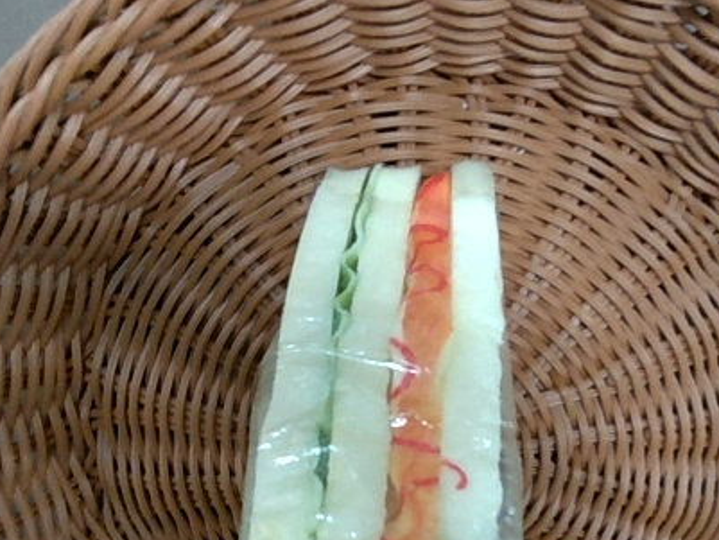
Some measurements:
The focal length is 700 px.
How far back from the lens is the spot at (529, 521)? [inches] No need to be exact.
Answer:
8 inches
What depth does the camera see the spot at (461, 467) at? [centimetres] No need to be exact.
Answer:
14 centimetres
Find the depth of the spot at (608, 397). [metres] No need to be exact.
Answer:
0.21 metres
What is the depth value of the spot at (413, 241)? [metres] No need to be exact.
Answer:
0.17 metres
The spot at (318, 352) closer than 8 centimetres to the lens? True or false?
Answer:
false
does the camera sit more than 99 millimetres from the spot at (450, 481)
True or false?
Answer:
true
